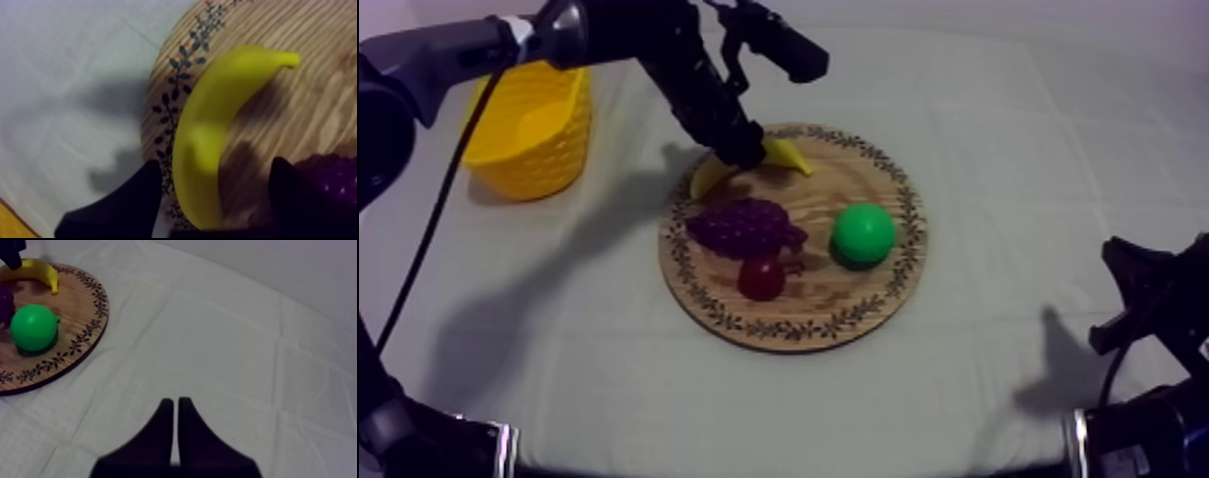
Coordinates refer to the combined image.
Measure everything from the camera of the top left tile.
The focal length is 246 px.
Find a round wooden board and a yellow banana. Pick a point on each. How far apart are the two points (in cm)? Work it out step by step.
Round wooden board: pixel (315, 95), depth ≈ 19.1 cm
Yellow banana: pixel (214, 126), depth ≈ 15.8 cm
Gap in the image plane ≈ 8.8 cm
Depth gap = 19.1 − 15.8 = 3.3 cm
Straight-line distance = √(gap in the image plane² + depth gap²) = √(8.8² + 3.3²) = 9.4 cm
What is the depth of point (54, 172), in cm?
20.4
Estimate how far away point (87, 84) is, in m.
0.194
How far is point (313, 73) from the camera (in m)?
0.189
